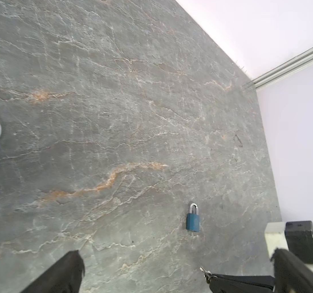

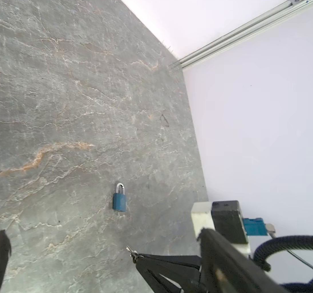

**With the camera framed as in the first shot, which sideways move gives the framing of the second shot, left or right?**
right

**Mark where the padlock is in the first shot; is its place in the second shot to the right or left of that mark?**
left

